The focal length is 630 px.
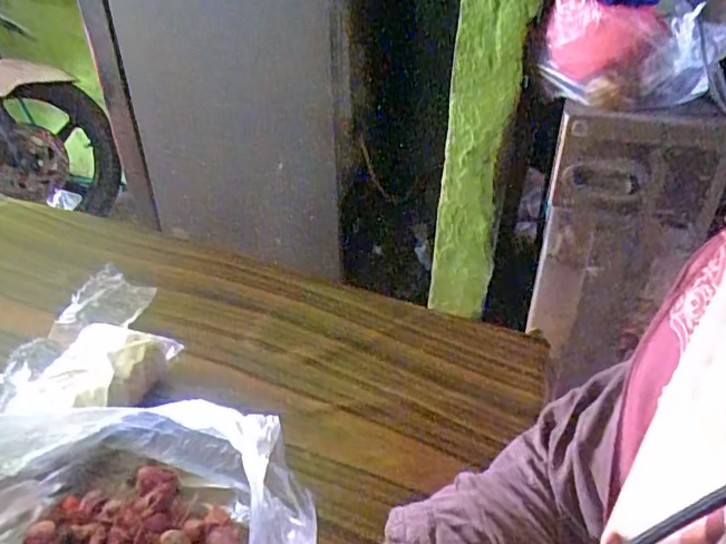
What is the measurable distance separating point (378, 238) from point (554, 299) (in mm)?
632

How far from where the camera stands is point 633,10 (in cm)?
93.9

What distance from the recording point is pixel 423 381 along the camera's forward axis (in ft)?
1.792

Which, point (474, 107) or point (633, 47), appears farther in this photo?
point (474, 107)

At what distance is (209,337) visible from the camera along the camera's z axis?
558 mm

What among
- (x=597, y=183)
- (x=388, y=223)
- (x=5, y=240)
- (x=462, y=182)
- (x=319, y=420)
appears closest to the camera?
(x=319, y=420)

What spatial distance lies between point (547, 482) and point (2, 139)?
6.299ft

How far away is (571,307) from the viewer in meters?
1.140

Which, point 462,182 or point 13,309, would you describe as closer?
point 13,309

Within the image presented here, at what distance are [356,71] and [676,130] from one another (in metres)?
0.495

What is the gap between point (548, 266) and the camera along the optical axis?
1.140 metres

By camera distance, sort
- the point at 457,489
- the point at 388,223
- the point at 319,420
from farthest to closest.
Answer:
the point at 388,223
the point at 319,420
the point at 457,489

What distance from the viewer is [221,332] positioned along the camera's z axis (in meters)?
0.564

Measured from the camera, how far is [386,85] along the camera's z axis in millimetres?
1112

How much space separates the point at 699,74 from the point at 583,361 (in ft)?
1.657

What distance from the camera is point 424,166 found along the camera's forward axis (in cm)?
151.8

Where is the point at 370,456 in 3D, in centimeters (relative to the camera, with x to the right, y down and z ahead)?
(0.5, 13.9, 48.1)

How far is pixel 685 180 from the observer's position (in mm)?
1015

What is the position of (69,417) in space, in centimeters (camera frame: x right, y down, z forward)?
(-16.2, 8.1, 34.0)

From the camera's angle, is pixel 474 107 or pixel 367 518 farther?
pixel 474 107

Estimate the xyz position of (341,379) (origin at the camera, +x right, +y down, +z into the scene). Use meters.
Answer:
(-0.019, 0.091, 0.538)

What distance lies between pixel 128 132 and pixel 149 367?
3.682 feet

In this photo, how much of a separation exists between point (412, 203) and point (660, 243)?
2.237 feet
